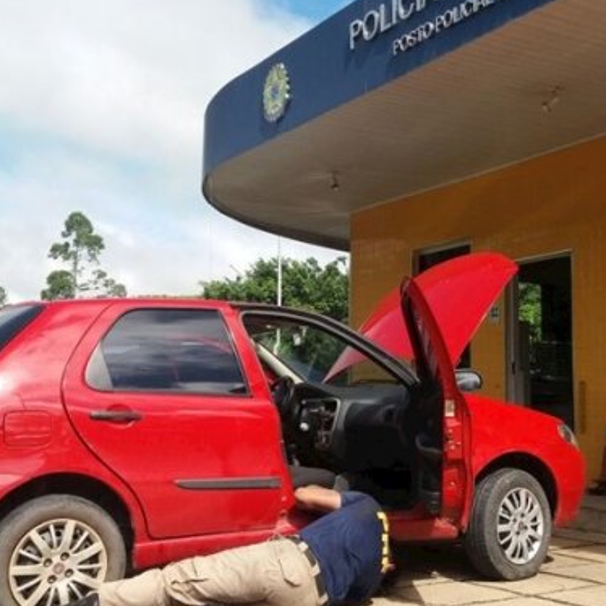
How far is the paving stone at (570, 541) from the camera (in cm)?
733.4
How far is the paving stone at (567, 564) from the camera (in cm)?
656.2
